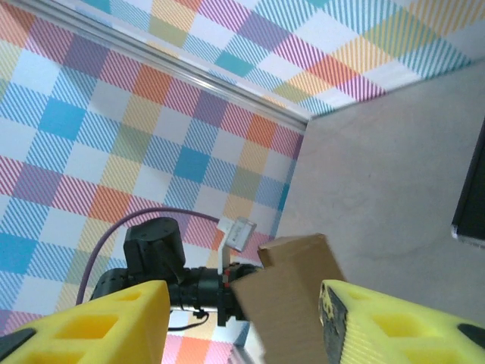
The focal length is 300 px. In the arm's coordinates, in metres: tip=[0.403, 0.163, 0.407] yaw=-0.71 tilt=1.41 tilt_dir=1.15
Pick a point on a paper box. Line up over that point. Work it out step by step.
Paper box: at (278, 296)
Spot straight below the gripper: right of the picture
Offset right in the picture ~ -0.069 m
Offset up in the picture ~ 0.040 m
Picture right, in the arm's axes = (cos(yaw), sin(yaw)) = (cos(-0.71), sin(-0.71)) = (0.758, -0.652)
Picture up, in the arm's axes = (-sin(yaw), cos(yaw)) = (0.652, 0.758)
Move = offset right * picture right + offset up * picture up = -0.069 * (0.758, -0.652) + 0.040 * (0.652, 0.758) = (-0.026, 0.075) m
Target = tip + move = (0.403, 0.163) + (-0.026, 0.075) = (0.377, 0.238) m
Distance to move = sqrt((-0.026)**2 + 0.075**2) = 0.079 m
Lined up before moving (within 0.02 m)? 0.079 >= 0.02, so no
